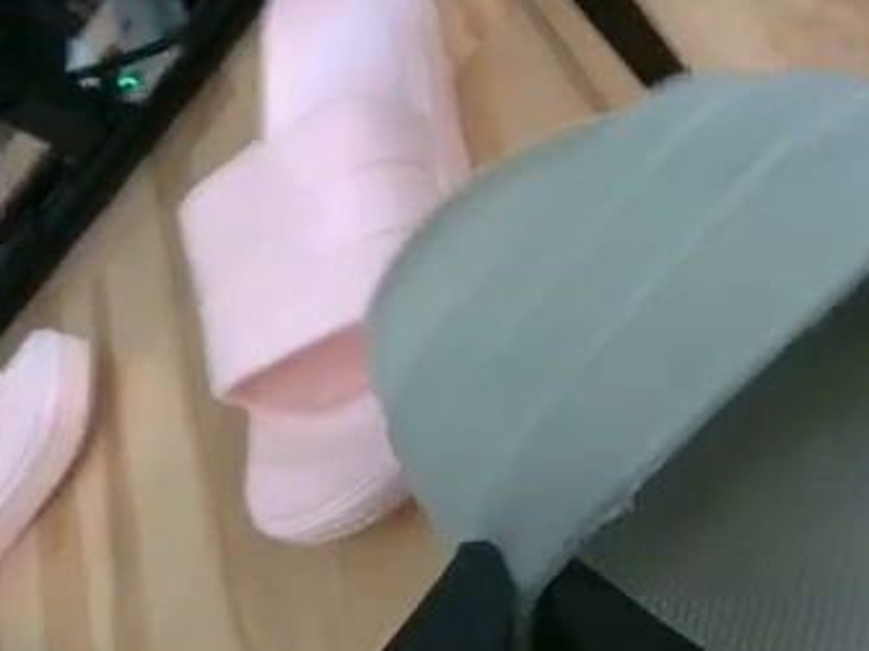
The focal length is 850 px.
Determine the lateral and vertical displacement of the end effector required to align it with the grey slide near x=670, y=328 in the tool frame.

Go 0.016 meters to the right and 0.031 meters up.

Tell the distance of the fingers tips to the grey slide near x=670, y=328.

Around 0.036 meters to the grey slide near x=670, y=328.

